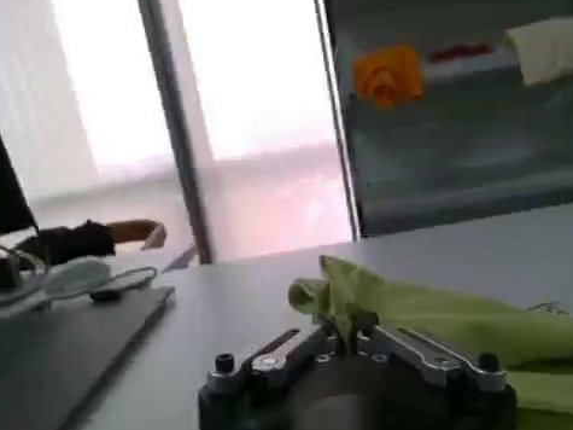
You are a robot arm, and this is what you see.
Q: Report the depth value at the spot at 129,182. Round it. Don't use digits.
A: Six feet
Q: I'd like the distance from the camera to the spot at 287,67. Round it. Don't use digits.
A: Five feet
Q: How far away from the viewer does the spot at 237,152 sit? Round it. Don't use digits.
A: Six feet
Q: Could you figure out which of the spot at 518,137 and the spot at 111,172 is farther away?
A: The spot at 111,172
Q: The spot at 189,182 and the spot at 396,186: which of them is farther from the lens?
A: The spot at 189,182
